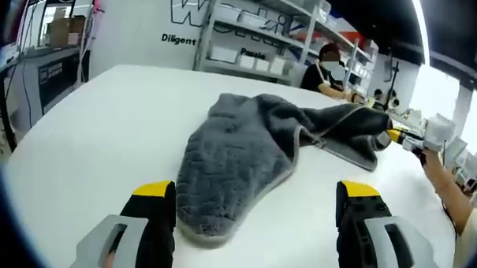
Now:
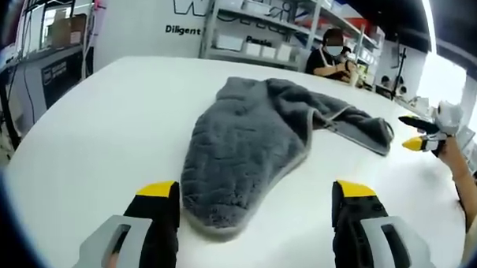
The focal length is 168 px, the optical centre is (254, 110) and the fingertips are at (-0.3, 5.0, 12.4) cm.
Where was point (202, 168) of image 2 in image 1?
[193, 183]
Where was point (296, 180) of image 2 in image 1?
[282, 195]
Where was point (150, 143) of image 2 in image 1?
[144, 156]
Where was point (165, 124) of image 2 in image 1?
[159, 138]
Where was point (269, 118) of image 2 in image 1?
[258, 136]
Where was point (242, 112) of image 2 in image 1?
[232, 129]
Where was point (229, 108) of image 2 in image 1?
[220, 126]
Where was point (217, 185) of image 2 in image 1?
[207, 198]
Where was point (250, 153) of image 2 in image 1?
[238, 170]
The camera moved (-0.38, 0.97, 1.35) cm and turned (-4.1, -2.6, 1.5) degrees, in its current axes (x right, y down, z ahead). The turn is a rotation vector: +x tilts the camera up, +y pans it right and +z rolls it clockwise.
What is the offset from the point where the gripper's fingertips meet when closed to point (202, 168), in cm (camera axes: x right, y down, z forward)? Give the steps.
Same point in image 1: (193, 183)
Lens distortion: too large to triangulate
Estimated depth ≈ 12.9 cm
Right of the camera ≈ -4.3 cm
Down from the camera ≈ 4.8 cm
From the fingertips = (right, down, depth) - fingertips = (-4.3, 4.8, 12.9) - (-0.3, 5.0, 12.4) = (-4.0, -0.2, 0.5) cm
Between the fingers? maybe
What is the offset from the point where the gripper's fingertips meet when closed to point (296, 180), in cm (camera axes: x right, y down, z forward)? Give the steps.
Same point in image 1: (282, 195)
Lens distortion: too large to triangulate
Estimated depth ≈ 18.7 cm
Right of the camera ≈ 5.2 cm
Down from the camera ≈ 8.5 cm
From the fingertips = (right, down, depth) - fingertips = (5.2, 8.5, 18.7) - (-0.3, 5.0, 12.4) = (5.5, 3.5, 6.3) cm
Between the fingers? no
